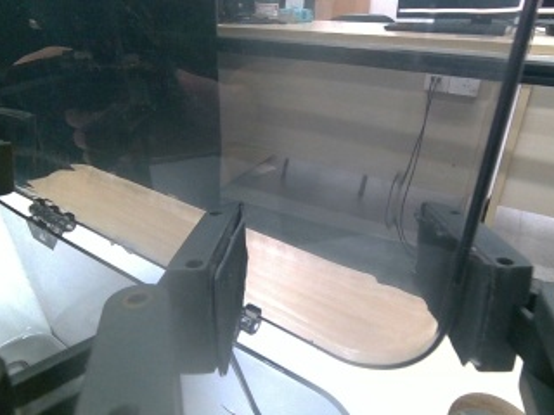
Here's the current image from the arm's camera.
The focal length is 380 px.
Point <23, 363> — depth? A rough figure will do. 22 cm.
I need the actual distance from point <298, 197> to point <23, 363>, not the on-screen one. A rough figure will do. 22 cm.
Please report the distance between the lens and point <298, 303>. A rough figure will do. 9 cm.
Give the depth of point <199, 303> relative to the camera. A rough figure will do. 7 cm.
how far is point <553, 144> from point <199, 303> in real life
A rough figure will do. 126 cm.
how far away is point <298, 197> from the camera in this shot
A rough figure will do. 9 cm.
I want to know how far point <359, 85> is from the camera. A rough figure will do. 7 cm.
